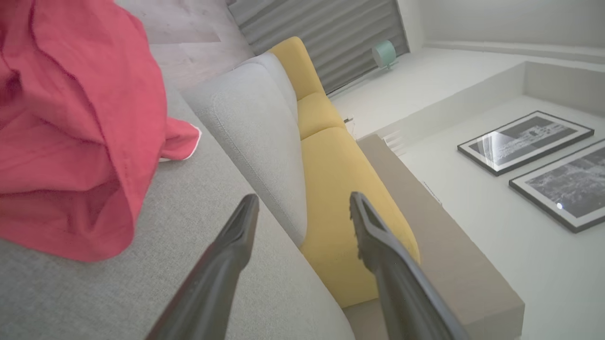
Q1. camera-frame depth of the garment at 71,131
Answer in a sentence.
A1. The range from the camera to the garment at 71,131 is 12.6cm.

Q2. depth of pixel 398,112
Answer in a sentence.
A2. The range from the camera to pixel 398,112 is 207.1cm.

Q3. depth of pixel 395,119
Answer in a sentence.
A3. The range from the camera to pixel 395,119 is 197.1cm.

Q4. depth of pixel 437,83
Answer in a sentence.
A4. The range from the camera to pixel 437,83 is 215.5cm.

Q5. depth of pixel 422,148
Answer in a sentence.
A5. The range from the camera to pixel 422,148 is 194.6cm.

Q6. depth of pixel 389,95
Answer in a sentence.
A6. The range from the camera to pixel 389,95 is 248.2cm.

